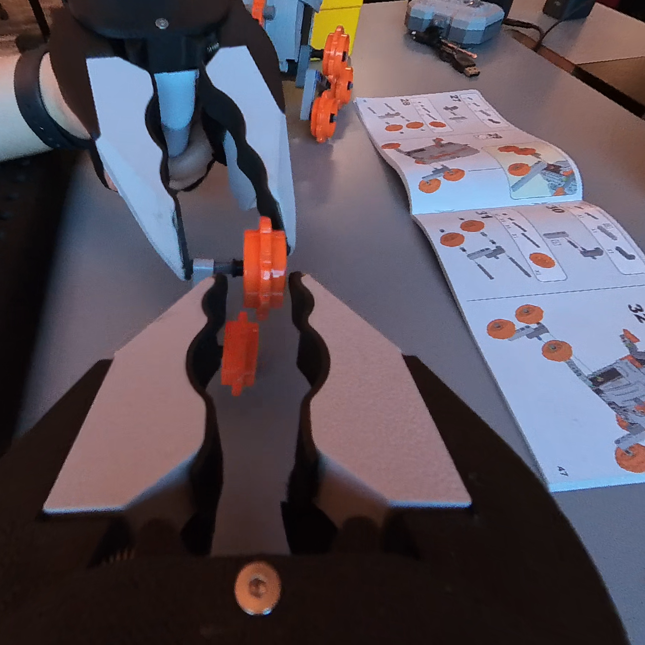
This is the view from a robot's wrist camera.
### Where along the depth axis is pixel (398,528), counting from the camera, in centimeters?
6.6 cm.

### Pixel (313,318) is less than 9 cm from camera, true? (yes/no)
No.

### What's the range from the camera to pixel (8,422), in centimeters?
17.0 cm.

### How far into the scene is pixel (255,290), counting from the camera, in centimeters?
14.2 cm.

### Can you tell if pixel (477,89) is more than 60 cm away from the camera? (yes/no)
No.

